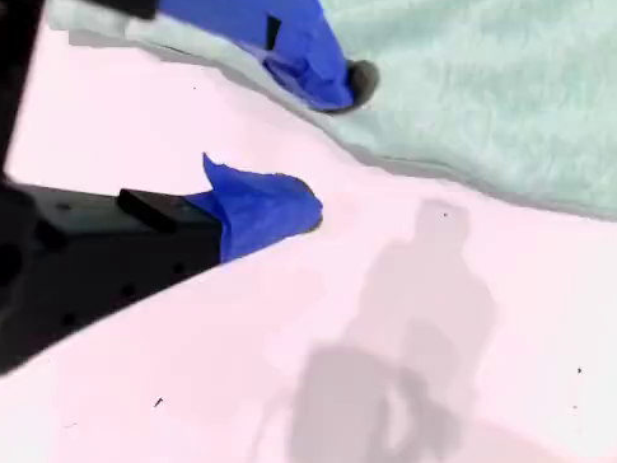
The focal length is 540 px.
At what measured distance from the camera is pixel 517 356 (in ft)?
0.49

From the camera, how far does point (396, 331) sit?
172mm

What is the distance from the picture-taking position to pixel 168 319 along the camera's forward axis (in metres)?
0.23

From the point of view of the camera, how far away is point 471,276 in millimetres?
163

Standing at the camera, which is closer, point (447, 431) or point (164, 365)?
point (447, 431)

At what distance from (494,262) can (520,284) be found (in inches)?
0.42

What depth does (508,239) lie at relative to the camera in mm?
159

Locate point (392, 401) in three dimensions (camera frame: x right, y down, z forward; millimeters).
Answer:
(26, 57, 168)

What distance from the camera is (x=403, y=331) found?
0.560 ft

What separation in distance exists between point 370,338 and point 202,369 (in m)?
0.07

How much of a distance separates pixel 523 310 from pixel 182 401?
0.14m

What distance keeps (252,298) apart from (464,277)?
0.08 metres

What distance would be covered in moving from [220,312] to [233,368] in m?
0.02

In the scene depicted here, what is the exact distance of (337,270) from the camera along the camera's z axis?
191 millimetres

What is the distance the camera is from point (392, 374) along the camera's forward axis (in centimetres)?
17.0

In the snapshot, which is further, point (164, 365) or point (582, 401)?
point (164, 365)

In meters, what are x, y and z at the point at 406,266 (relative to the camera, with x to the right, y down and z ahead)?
(0.032, 0.013, 0.176)

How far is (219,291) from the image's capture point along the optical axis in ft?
0.72

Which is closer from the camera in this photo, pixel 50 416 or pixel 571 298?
pixel 571 298

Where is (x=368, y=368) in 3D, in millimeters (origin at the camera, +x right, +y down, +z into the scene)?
(19, 48, 175)

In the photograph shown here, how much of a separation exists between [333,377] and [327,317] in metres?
0.02
